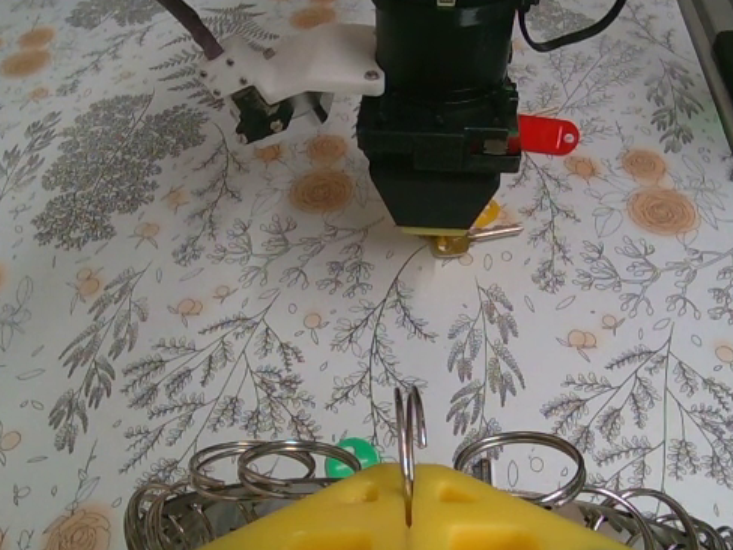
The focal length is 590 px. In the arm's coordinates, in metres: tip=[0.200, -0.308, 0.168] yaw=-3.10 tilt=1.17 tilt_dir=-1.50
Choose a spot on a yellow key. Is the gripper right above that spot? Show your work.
Yellow key: at (463, 244)
Spot straight below the gripper: below the picture
Error right in the picture ≈ 0.025 m
Error up in the picture ≈ 0.193 m
Picture right, in the arm's axes = (cos(yaw), sin(yaw)) = (cos(-3.10), sin(-3.10)) = (-0.999, -0.042)
Picture up, in the arm's axes = (-sin(yaw), cos(yaw)) = (0.042, -0.999)
Move = error right × picture right + error up × picture up = 0.025 × (-0.999, -0.042) + 0.193 × (0.042, -0.999) = (-0.017, -0.194) m
Target = tip + move = (0.200, -0.308) + (-0.017, -0.194) = (0.183, -0.502) m
Distance to move = √((-0.017)² + (-0.194)²) = 0.195 m
Lined up (within 0.02 m)? 0.195 ≥ 0.02, so no
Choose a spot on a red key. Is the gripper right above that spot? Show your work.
Red key: at (545, 135)
Spot straight below the gripper: below the picture
Error right in the picture ≈ 0.084 m
Error up in the picture ≈ 0.276 m
Picture right, in the arm's axes = (cos(yaw), sin(yaw)) = (cos(-3.10), sin(-3.10)) = (-0.999, -0.042)
Picture up, in the arm's axes = (-sin(yaw), cos(yaw)) = (0.042, -0.999)
Move = error right × picture right + error up × picture up = 0.084 × (-0.999, -0.042) + 0.276 × (0.042, -0.999) = (-0.072, -0.279) m
Target = tip + move = (0.200, -0.308) + (-0.072, -0.279) = (0.128, -0.587) m
Distance to move = √((-0.072)² + (-0.279)²) = 0.288 m
Lined up (within 0.02 m)? 0.288 ≥ 0.02, so no
